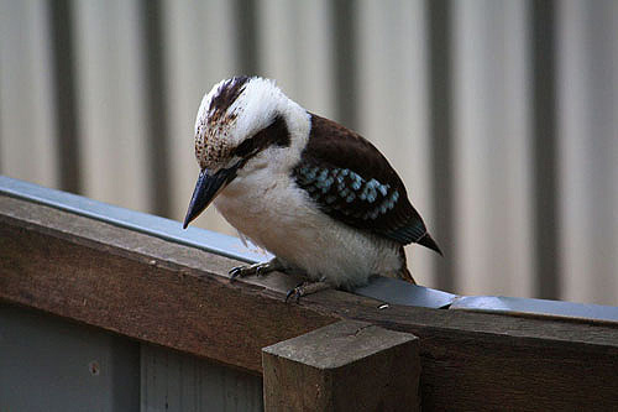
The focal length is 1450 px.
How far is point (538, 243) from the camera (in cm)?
178.0
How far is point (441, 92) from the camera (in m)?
1.76
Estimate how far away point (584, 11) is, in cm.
168.4
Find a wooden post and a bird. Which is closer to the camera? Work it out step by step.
Wooden post: pixel (342, 370), depth ≈ 100.0 cm
Bird: pixel (302, 189), depth ≈ 132.3 cm
Depths: 100.0 < 132.3
Answer: wooden post
